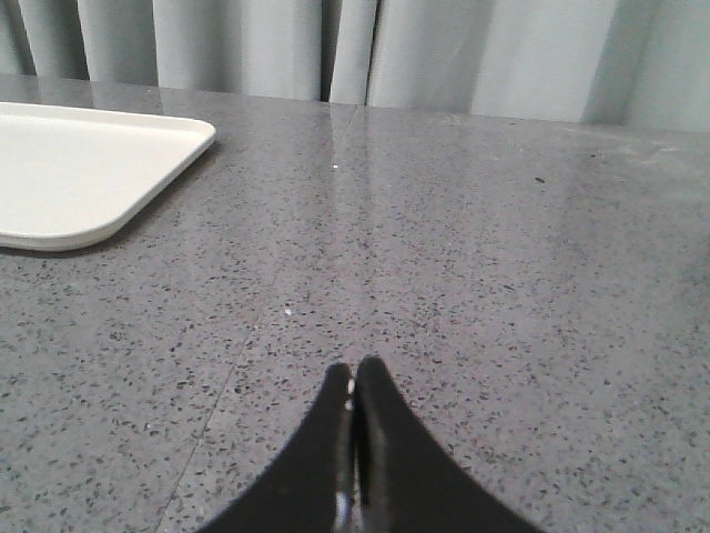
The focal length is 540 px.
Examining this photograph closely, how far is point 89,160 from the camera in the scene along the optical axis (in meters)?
0.405

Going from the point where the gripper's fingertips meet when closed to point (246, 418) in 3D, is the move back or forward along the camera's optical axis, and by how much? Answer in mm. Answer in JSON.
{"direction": "forward", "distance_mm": 83}

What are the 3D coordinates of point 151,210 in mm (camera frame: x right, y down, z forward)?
(-125, -27, 344)

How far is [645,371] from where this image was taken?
235 millimetres

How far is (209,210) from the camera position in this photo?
349 mm

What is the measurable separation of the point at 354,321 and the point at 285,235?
0.301ft

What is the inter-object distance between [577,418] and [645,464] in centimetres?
2.6

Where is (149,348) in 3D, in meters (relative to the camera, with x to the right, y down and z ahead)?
(-0.085, 0.040, 0.230)

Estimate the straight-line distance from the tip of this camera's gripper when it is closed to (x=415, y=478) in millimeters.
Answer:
46

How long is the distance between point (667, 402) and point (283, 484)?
20.2 cm

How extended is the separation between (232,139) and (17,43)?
357mm

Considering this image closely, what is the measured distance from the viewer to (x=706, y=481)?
0.187 metres

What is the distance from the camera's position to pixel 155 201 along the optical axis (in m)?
0.354

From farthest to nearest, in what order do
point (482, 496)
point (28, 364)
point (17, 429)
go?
point (28, 364) → point (17, 429) → point (482, 496)

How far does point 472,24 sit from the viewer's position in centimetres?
59.0

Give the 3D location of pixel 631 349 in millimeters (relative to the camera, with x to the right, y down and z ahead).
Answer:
(126, 43, 248)

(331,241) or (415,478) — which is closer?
(415,478)

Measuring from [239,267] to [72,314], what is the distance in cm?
8.1

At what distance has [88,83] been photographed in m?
0.613

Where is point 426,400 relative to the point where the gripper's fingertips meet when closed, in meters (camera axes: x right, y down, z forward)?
(0.026, 0.025, 0.096)

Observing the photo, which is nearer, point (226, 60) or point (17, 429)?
point (17, 429)

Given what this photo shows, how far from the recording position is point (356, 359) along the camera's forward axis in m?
0.231

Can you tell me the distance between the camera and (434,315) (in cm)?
26.1

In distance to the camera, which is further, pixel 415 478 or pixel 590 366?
pixel 590 366

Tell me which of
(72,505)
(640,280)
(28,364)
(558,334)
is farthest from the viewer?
(640,280)

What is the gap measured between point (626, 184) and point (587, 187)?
34mm

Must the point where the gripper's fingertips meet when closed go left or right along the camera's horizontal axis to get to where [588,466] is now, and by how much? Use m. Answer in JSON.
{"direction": "right", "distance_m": 0.078}
